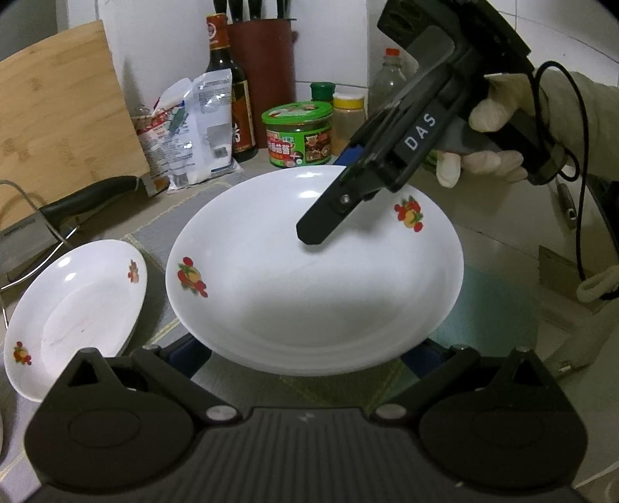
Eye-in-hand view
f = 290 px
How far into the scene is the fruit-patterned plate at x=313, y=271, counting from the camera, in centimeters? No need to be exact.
~19 centimeters
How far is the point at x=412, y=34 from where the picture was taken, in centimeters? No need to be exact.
~15 centimeters
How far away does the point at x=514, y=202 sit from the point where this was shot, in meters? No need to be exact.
~0.32 meters
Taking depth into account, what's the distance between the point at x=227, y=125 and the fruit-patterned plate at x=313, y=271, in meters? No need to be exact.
~0.28 meters
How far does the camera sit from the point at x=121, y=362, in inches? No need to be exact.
~3 inches
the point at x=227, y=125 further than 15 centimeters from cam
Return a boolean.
True
